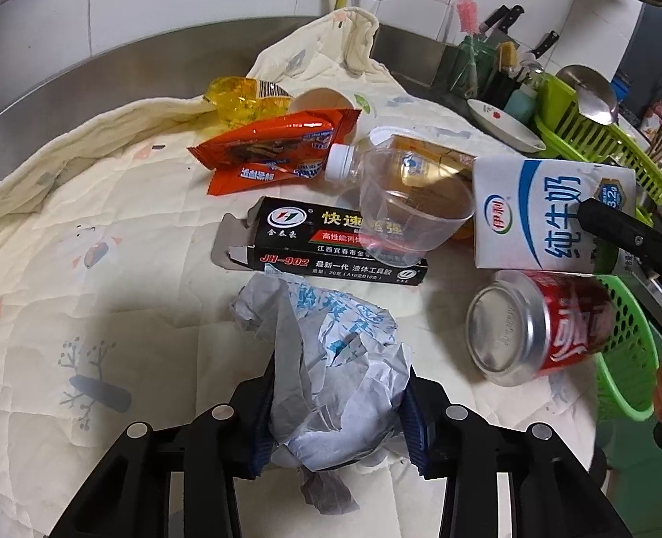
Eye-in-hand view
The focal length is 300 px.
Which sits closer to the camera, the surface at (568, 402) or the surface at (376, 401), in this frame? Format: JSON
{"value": "surface at (376, 401)"}
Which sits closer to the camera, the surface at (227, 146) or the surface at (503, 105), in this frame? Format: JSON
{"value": "surface at (227, 146)"}
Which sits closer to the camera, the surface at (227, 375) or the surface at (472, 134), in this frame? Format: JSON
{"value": "surface at (227, 375)"}
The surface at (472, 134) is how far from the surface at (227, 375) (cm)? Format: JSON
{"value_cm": 45.9}
